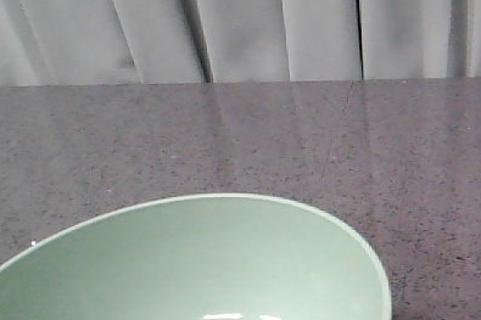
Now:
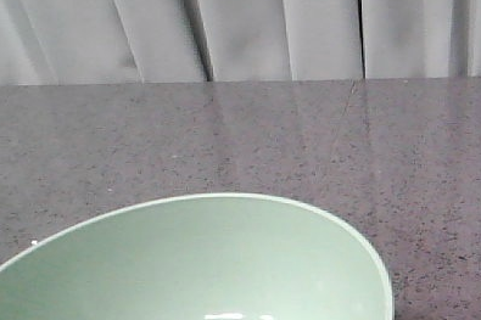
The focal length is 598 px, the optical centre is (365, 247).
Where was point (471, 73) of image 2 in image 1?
[470, 74]
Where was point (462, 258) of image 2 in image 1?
[460, 258]
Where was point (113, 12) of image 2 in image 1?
[112, 13]
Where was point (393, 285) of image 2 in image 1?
[392, 285]
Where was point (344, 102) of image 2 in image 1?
[342, 103]
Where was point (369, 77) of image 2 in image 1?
[367, 78]
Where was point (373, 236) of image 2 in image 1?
[371, 237]
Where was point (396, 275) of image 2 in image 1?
[394, 275]
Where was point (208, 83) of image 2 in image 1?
[207, 84]
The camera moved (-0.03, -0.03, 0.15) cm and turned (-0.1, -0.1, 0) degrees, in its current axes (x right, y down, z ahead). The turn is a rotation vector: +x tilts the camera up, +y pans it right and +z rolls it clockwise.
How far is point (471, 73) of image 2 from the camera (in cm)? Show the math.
Match in image 1: (470, 74)
Lens distortion: small
Without the rotation = (470, 74) rotated by (0.1, 0.1, 0) degrees = (471, 73)
Disparity in x = 471 - 471 = 0 px, too small to triangulate
Estimated depth ≈ 71.8 cm
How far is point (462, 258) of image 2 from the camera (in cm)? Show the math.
Match in image 1: (460, 258)
Lens distortion: small
Without the rotation = (460, 258) rotated by (0.1, 0.1, 0) degrees = (461, 257)
Disparity in x = 461 - 462 = -1 px, too small to triangulate
Estimated depth ≈ 43.7 cm
